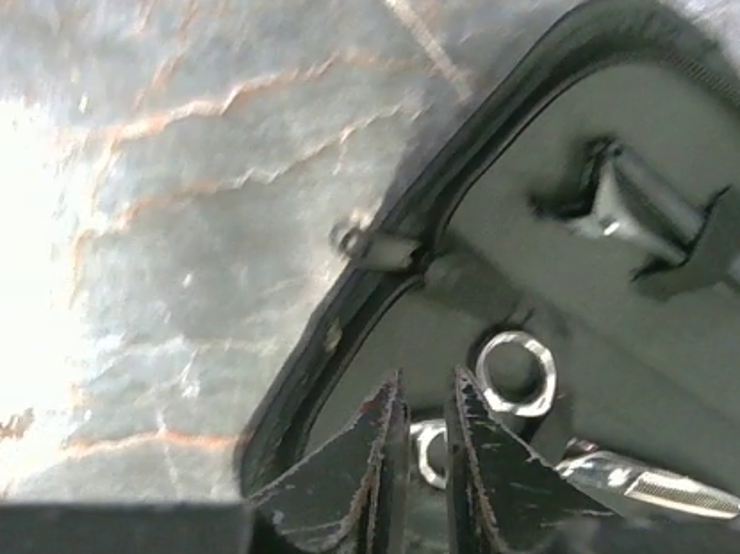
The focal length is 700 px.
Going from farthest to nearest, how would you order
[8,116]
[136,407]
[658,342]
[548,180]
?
[658,342]
[548,180]
[136,407]
[8,116]

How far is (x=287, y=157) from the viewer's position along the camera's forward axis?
198 millimetres

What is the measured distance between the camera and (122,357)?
0.642 feet

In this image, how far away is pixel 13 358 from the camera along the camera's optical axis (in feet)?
0.617

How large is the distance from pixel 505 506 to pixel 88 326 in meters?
0.145

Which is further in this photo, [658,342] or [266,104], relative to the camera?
[658,342]

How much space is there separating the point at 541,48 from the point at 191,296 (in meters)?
0.126

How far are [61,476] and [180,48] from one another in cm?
12.0

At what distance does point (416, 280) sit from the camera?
8.11 inches

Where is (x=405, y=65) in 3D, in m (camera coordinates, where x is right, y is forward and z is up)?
(0.011, 0.202, 0.061)

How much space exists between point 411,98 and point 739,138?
12.2 cm

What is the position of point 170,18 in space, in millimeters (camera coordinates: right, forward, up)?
(-50, 182, 65)

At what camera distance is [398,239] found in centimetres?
20.8

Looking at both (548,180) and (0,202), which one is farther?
(548,180)

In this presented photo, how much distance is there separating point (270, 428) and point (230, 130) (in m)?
0.087

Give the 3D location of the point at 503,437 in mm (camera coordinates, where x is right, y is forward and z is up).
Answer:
(20, 104, -24)

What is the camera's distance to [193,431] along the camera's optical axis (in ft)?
0.675

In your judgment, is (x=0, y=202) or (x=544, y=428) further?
(x=544, y=428)

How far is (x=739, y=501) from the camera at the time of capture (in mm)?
276

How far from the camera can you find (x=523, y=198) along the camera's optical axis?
22.1 cm

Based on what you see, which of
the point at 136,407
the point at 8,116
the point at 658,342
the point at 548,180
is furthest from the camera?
the point at 658,342

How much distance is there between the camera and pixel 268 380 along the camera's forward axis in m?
0.209

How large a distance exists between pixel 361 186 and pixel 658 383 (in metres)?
0.138
